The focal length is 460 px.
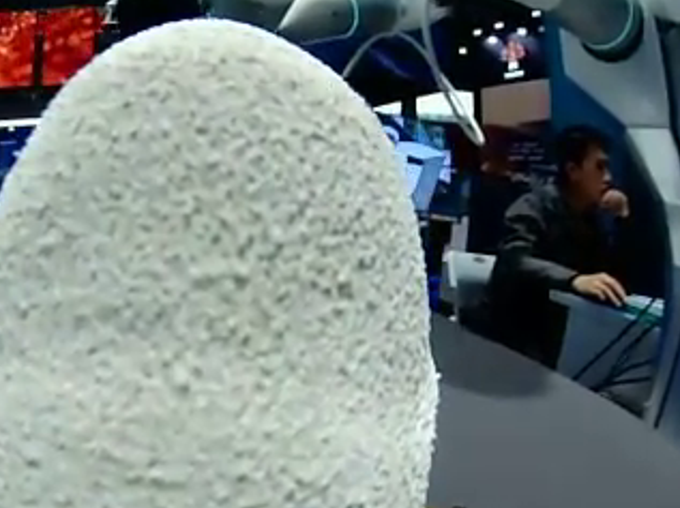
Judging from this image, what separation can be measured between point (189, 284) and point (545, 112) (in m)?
5.17

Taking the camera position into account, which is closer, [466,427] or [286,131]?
[286,131]

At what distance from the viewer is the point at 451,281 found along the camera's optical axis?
1.84m

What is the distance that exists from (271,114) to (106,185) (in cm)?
2.1

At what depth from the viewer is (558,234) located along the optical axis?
139.5 cm

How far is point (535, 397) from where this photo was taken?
306 millimetres

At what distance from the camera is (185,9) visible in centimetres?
31.0

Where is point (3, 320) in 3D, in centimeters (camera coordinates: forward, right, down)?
(4.0, -3.7, 0.7)

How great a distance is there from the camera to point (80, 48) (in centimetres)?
445.4

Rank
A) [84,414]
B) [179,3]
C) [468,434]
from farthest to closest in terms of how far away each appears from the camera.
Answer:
[179,3], [468,434], [84,414]

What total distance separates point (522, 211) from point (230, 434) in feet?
5.04

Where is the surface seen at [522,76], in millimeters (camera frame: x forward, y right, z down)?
(4632, 2205, -2028)

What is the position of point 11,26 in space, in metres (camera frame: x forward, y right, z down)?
(3.926, -3.546, -2.992)

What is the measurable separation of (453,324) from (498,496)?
0.32 metres

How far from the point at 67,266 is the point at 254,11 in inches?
20.06

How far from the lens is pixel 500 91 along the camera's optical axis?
4.82 metres

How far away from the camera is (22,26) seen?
4003 mm

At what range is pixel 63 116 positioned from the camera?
1.82 inches

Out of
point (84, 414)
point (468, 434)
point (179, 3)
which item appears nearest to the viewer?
point (84, 414)

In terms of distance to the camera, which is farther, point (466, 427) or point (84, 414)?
point (466, 427)

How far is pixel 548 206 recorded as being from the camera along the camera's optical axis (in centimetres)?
141.1

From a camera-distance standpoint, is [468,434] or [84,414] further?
[468,434]
